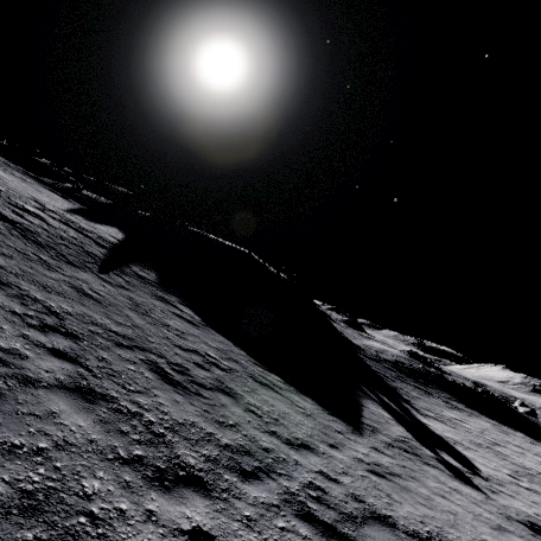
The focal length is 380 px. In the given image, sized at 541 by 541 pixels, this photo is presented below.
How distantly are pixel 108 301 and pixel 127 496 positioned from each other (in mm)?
7458

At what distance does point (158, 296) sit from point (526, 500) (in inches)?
615

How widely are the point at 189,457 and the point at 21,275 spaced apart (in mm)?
6609

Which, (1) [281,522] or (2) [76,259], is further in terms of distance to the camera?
(2) [76,259]

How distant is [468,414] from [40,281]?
36356 millimetres

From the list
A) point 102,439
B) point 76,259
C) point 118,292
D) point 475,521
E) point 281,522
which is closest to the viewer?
point 102,439

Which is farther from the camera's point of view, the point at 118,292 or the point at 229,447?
the point at 118,292

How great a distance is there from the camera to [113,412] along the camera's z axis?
5973mm

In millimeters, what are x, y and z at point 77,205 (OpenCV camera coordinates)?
(-14960, -4951, 28420)

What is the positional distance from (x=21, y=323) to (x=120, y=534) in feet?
15.6

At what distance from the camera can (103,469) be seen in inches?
186

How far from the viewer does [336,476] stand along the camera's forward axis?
823 cm

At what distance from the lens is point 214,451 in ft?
21.5

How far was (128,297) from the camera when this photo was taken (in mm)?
12699

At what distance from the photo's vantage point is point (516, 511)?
12.3 meters

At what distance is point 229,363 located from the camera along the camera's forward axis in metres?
11.9

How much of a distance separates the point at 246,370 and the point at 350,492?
515 cm

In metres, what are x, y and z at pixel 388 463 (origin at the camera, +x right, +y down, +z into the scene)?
(3.24, 5.38, 10.84)

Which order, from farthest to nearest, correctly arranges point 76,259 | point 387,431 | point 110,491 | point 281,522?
point 387,431
point 76,259
point 281,522
point 110,491

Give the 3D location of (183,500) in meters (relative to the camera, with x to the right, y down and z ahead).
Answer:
(-1.17, 3.05, 5.00)

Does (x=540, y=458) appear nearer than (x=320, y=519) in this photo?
No

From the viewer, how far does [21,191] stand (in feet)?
68.7

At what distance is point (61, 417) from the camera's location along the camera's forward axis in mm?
5173
